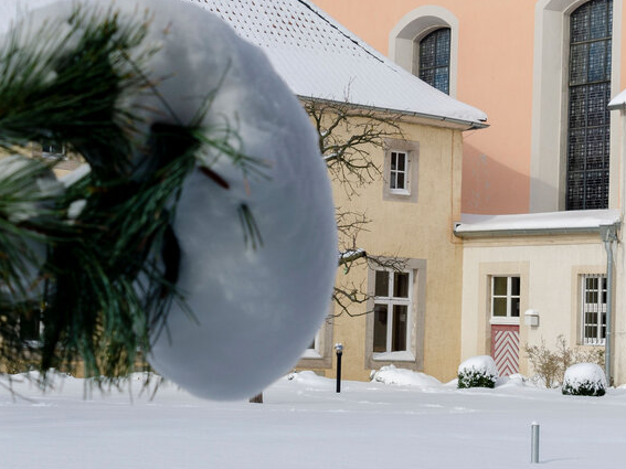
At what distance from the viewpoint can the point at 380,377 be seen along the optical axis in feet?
87.4

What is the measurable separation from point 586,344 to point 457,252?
3577mm

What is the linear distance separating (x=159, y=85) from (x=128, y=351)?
1.24 ft

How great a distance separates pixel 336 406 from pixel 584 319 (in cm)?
976

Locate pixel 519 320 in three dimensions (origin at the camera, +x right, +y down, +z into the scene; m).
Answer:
(4.04, 1.69, 28.60)

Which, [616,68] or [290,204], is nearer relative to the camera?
[290,204]

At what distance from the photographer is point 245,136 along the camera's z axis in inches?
74.5

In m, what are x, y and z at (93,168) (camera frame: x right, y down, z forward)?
(-0.29, -0.09, 1.91)

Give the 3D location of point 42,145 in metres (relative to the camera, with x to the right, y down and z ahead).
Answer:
(-0.36, -0.12, 1.90)

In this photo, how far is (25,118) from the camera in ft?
5.96

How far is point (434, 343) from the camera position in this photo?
94.5 ft

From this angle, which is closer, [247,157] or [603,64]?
[247,157]

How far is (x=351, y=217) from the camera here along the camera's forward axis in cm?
2774

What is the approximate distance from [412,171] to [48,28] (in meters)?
26.9

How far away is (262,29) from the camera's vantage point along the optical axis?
27.0 m

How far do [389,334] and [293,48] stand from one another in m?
5.87

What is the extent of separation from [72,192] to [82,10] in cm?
24

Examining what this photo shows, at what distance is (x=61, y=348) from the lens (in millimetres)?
2011

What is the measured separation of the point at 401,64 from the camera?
34999 millimetres

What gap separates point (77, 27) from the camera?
6.11 ft
